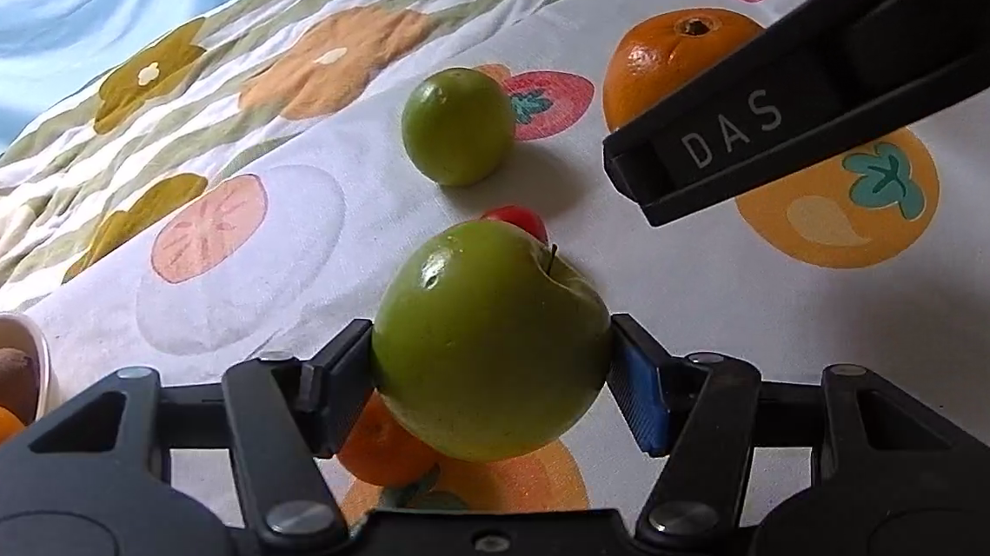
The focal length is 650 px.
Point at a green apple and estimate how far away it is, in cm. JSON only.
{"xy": [491, 339], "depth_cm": 12.0}
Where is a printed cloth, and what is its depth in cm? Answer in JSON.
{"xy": [678, 278], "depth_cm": 22.4}
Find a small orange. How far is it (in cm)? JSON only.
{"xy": [382, 443], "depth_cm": 18.0}
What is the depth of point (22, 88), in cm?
129.7
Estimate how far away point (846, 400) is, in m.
0.083
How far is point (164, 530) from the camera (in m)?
0.054
